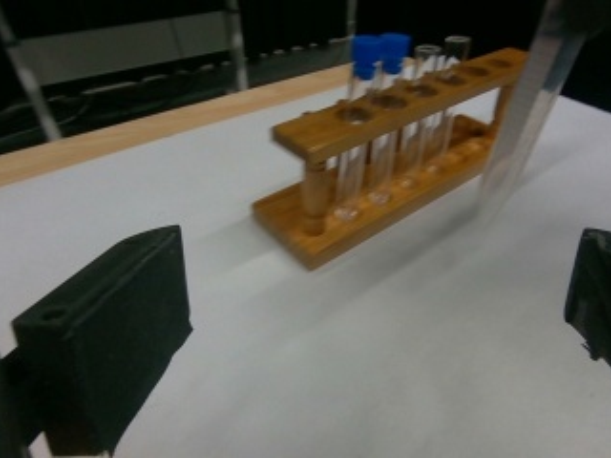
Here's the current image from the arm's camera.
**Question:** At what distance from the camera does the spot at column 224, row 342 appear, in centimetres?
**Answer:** Roughly 22.4 centimetres.

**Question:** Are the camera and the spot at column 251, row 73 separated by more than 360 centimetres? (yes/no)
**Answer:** No.

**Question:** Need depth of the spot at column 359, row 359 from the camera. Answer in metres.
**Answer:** Close to 0.213 metres.

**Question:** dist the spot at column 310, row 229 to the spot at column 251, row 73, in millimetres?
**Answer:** Around 2140 millimetres.

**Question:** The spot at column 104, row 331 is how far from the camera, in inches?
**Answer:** The camera is 2.6 inches from the spot at column 104, row 331.

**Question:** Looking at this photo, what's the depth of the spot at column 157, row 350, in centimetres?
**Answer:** Its depth is about 8.1 centimetres.

